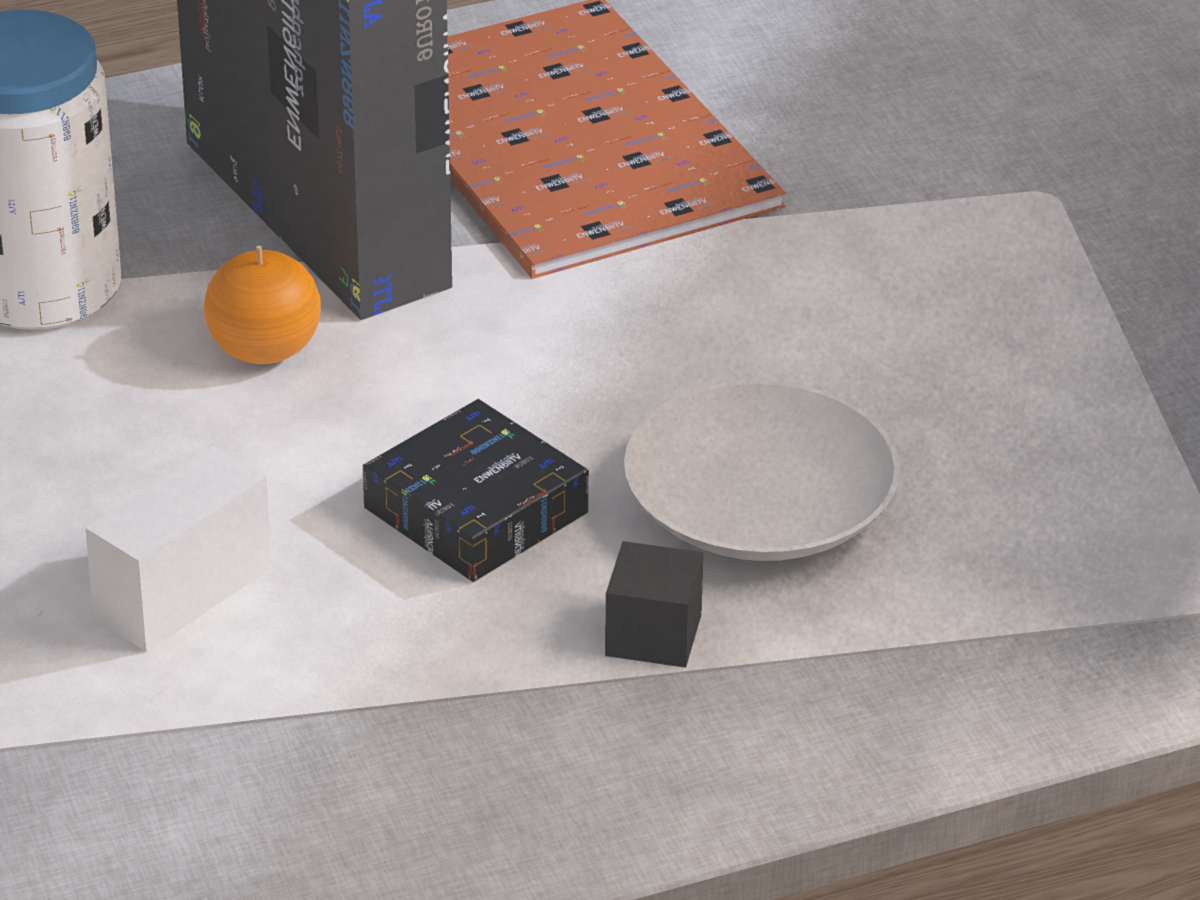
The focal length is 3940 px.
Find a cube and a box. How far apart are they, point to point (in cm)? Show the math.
Cube: at (653, 604), depth ≈ 183.0 cm
Box: at (475, 489), depth ≈ 190.8 cm
Difference in the image plane ≈ 10.0 cm
Depth difference = 190.8 − 183.0 = 7.8 cm
Distance = √(difference in the image plane² + depth difference²) = √(10.0² + 7.8²) = 12.7 cm
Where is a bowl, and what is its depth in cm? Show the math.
Location: (762, 469)
Edges: (625, 470), (899, 470)
Apparent size = 899 − 625 = 274 px
Actual size ≈ 13.4 cm
Depth = focal length × actual size / apparent size = 3940 × 13.4 / 274 = 192.7 cm
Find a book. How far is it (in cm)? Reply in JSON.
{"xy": [588, 141], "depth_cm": 218.1}
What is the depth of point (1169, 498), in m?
1.953
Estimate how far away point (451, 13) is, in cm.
230.6
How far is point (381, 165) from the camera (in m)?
2.013
